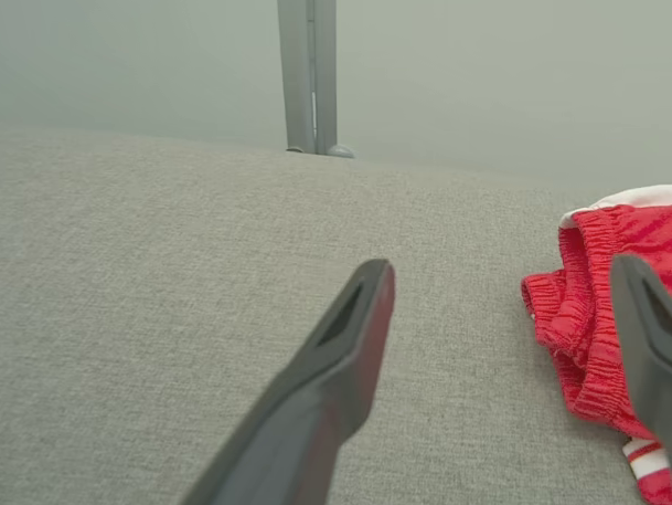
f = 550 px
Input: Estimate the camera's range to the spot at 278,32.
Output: 76.2cm.
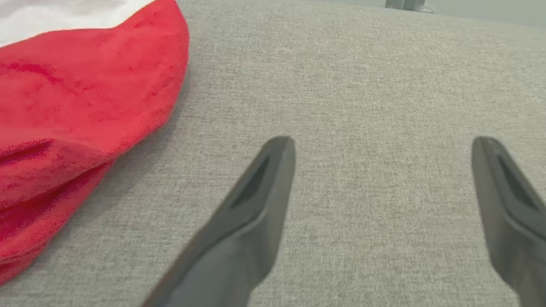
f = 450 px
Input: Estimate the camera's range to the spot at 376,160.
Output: 21.4cm.
